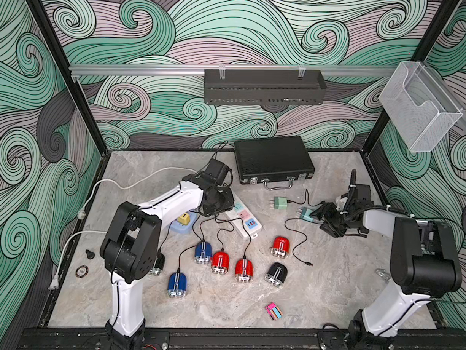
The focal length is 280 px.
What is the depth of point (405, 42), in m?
0.911
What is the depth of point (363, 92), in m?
1.067
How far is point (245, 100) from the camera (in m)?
1.066
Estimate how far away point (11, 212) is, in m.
0.744
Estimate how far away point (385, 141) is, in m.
1.141
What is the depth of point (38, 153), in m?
0.847
